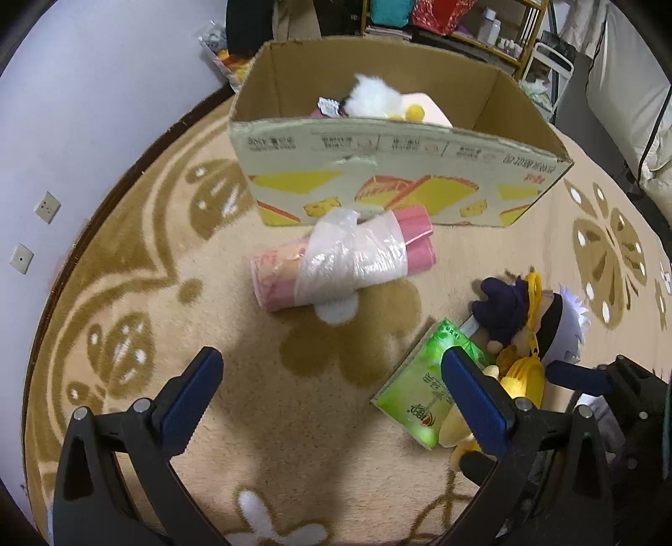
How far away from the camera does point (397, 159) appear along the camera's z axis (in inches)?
5.47

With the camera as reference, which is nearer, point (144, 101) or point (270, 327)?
point (270, 327)

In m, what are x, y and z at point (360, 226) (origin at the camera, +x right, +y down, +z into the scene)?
(0.021, -0.036, 0.191)

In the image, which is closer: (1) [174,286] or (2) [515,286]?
(2) [515,286]

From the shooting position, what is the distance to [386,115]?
0.180 metres

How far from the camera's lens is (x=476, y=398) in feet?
0.239

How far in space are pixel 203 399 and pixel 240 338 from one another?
9.2cm

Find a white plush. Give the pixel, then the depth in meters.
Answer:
(373, 98), 0.176 meters

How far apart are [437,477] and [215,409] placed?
0.174m

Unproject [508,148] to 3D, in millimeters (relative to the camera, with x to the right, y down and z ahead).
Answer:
(109, -78, 119)

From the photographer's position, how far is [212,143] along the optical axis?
26.7 centimetres

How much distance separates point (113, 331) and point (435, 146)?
302 millimetres

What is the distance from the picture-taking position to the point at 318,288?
17.4 cm

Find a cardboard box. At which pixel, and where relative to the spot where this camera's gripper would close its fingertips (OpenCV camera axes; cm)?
(395, 167), offset (3.9, -10.0, 1.6)

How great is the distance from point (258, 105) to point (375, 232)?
0.135m

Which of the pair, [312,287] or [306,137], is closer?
[306,137]

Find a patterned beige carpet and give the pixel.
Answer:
[125, 294]

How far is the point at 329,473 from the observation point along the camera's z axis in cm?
14.0

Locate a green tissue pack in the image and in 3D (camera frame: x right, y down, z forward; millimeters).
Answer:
(424, 390), at (57, 71, 140)

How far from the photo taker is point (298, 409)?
15.7cm

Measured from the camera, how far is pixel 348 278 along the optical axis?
177 mm
